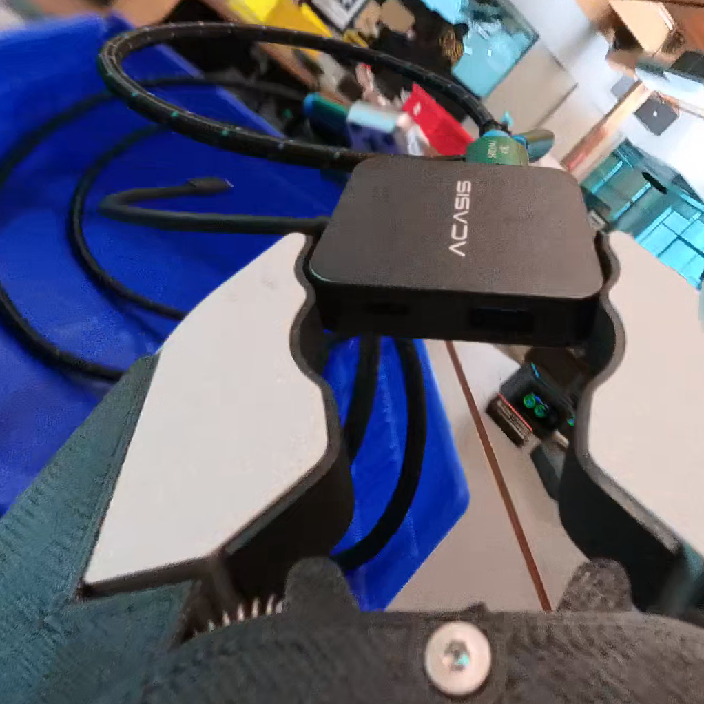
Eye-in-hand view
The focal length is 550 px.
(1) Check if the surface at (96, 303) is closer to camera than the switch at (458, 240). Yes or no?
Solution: no
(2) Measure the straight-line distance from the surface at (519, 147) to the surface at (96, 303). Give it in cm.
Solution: Just about 24.7cm.
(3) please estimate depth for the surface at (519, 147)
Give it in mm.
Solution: Somewhere near 151mm.
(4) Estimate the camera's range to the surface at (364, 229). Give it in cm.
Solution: About 12.1cm from the camera.
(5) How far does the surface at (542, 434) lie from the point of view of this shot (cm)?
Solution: 62.3cm or so.
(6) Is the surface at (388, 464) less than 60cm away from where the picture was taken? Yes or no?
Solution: yes
